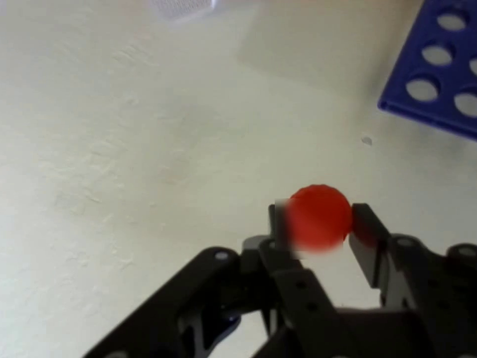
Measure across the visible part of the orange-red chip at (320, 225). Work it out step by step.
Actual span ≈ 2.9 cm
Endpoints: (314, 184), (325, 250)
Apparent span = sqrt((325 - 314)^2 + (250 - 184)^2) = 67 px
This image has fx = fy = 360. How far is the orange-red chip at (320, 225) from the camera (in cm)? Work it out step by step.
Depth = focal length * actual span / apparent span = 360 * 2.9 / 67 = 15.6 cm
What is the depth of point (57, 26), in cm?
45.2
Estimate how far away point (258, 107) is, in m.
0.416
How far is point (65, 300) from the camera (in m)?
0.386
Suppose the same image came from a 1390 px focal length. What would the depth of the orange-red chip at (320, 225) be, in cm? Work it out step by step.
Depth = focal length * actual span / apparent span = 1390 * 2.9 / 67 = 60.2 cm
